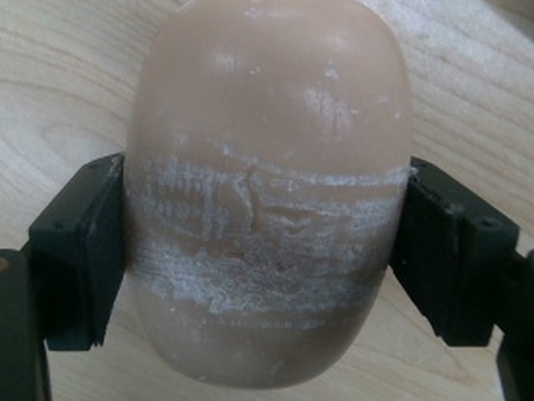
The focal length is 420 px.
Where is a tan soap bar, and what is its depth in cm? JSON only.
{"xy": [267, 178], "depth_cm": 7.2}
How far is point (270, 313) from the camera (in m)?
0.08
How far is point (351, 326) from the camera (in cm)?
8.4
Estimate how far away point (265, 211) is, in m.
0.07
